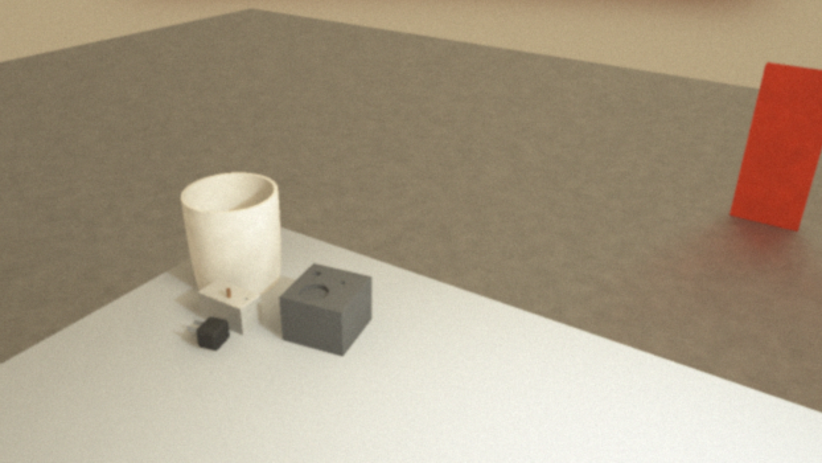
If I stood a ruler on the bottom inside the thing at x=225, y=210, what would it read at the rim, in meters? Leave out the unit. 0.12
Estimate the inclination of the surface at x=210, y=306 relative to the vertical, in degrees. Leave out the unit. 0
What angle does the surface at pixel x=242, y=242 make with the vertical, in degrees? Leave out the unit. 1
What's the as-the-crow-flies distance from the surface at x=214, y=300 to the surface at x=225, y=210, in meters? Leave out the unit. 0.16
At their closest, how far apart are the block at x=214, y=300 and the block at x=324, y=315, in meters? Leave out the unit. 0.04
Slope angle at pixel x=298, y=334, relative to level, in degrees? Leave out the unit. 90
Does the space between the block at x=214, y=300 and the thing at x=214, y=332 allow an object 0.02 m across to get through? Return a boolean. False
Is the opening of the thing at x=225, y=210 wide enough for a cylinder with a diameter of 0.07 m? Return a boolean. True
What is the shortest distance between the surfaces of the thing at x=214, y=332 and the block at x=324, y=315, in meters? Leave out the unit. 0.06
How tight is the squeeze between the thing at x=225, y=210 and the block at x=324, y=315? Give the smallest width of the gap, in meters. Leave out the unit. 0.07
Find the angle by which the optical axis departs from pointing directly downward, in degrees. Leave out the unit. 61
